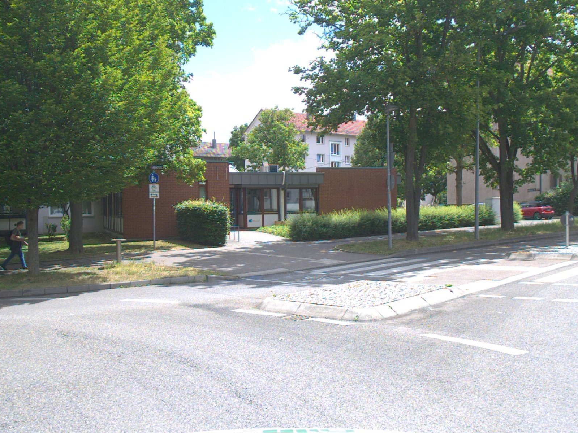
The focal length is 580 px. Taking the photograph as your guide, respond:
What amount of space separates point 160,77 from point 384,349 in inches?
420

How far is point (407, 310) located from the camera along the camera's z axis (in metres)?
9.65

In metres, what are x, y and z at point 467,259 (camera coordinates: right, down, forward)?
(5.44, 1.25, 17.93)

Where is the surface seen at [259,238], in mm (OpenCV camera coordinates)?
(-1411, 1035, 28336)

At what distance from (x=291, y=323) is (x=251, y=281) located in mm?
6500

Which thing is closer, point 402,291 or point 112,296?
point 402,291

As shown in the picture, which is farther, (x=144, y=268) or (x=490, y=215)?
(x=490, y=215)

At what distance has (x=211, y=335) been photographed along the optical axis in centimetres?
810

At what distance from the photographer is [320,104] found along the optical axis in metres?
22.9

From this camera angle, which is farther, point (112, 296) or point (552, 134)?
point (552, 134)

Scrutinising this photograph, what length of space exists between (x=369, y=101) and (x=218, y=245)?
28.3 feet

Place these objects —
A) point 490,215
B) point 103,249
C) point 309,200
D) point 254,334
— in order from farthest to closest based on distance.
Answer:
point 309,200, point 490,215, point 103,249, point 254,334

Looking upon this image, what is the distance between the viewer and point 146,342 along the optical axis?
7.62 meters

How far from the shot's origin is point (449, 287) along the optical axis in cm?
1101

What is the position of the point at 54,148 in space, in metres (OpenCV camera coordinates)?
(-6.36, -1.77, 15.65)

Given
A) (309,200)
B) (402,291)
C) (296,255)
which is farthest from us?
(309,200)

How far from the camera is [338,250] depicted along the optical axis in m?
22.3

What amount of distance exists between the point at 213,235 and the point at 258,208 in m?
13.9

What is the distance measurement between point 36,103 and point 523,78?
26.2m

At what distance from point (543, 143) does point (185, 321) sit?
74.2 ft

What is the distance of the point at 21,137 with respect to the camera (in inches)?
526

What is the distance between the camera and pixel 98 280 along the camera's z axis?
15227mm

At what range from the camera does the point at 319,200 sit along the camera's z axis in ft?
119
